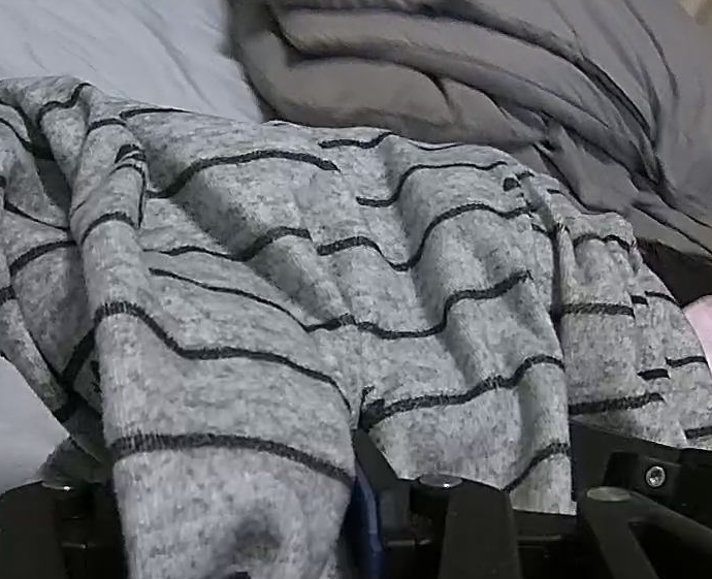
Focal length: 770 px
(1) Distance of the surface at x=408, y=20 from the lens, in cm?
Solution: 74
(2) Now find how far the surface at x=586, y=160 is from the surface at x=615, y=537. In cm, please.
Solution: 88
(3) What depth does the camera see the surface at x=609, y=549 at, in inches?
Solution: 3
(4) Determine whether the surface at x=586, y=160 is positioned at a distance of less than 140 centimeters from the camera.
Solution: yep
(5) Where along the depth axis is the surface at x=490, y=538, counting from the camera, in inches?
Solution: 4
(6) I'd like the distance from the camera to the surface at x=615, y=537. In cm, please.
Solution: 9
